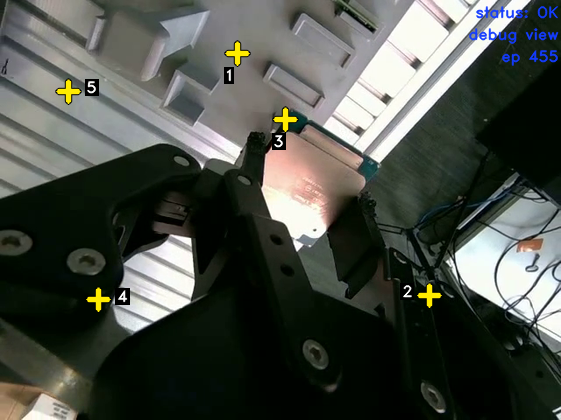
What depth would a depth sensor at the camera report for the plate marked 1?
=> 31.1 cm
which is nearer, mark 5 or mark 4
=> mark 4
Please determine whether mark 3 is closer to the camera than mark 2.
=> no
